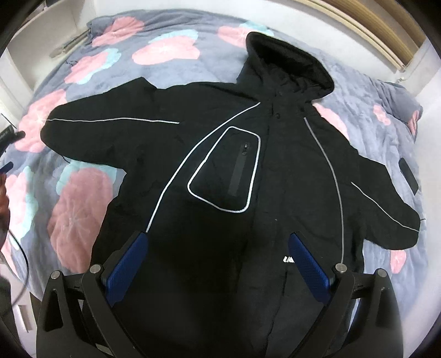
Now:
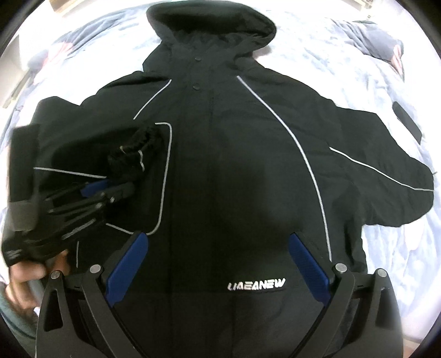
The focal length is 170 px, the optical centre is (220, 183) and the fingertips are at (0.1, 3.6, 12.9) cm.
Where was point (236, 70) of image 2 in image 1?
[303, 112]
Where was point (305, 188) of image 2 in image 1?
[334, 203]
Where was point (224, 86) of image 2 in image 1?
[295, 122]
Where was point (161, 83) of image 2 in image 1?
[251, 102]
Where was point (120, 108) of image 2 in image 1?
[217, 109]
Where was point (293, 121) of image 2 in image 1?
[332, 159]
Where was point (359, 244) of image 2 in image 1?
[360, 249]
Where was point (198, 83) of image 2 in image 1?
[279, 114]
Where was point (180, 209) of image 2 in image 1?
[263, 199]
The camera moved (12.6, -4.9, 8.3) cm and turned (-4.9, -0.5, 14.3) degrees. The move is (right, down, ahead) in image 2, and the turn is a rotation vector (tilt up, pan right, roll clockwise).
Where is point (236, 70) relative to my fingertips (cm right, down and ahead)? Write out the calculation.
Match in image 1: (303, 112)
Lens distortion: too large to triangulate
Depth by eye: about 25.0 cm
Right of the camera: about 2.9 cm
Down from the camera: about -19.8 cm
Offset = (right, down, depth) - fingertips = (2.9, -19.8, 25.0) - (0.1, 3.6, 12.9) = (2.8, -23.4, 12.1) cm
Between the fingers? no
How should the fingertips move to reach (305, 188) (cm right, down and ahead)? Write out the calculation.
Match in image 1: (334, 203)
Lens distortion: too large to triangulate
Depth by eye: about 20.9 cm
Right of the camera: about 11.5 cm
Down from the camera: about 0.7 cm
Offset = (right, down, depth) - fingertips = (11.5, 0.7, 20.9) - (0.1, 3.6, 12.9) = (11.4, -2.9, 8.0) cm
Between the fingers? no
